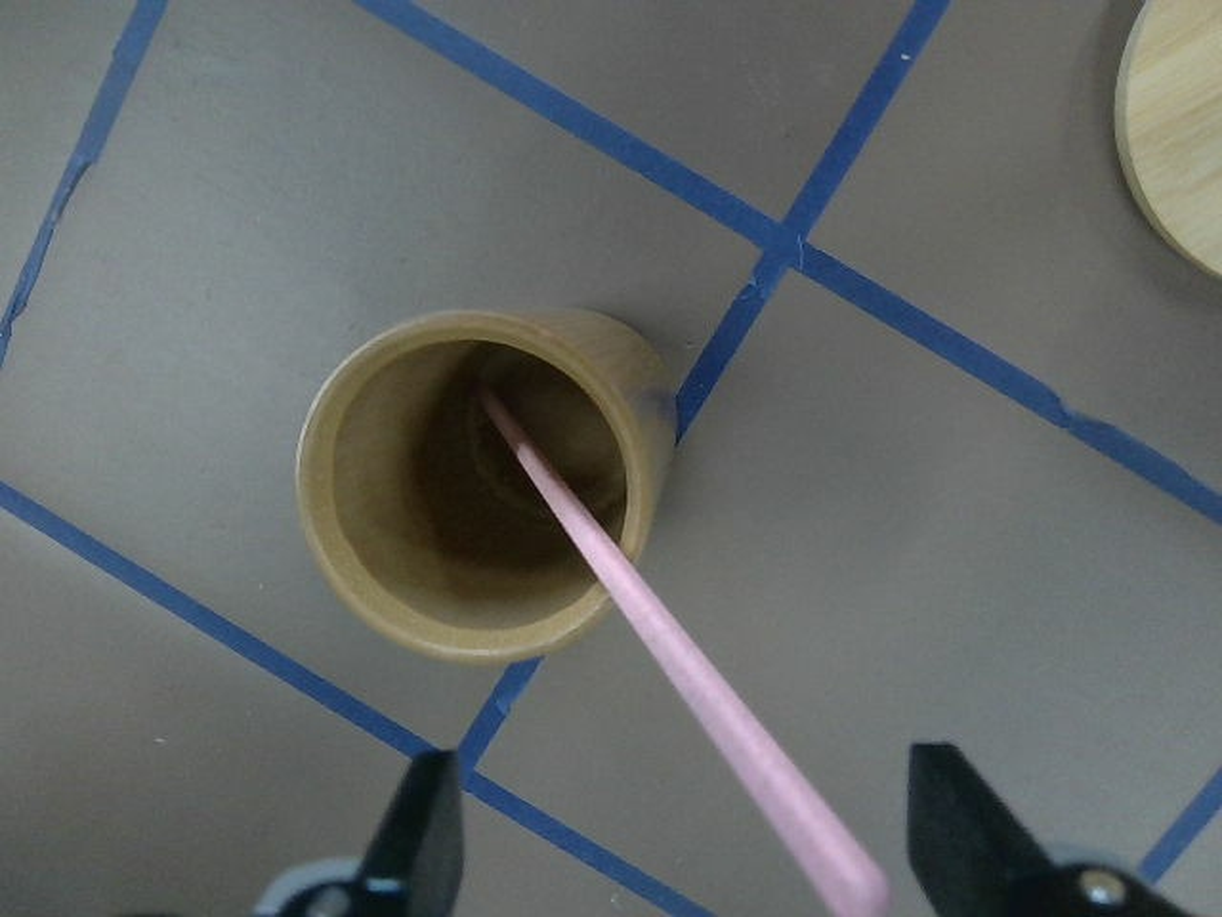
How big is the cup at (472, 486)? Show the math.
Real size ≈ 8.5 cm
Edges: (296, 486), (661, 486)
Apparent size = 661 - 296 = 365 px
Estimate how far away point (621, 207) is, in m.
0.308
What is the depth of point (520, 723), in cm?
34.6
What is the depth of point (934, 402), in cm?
30.7
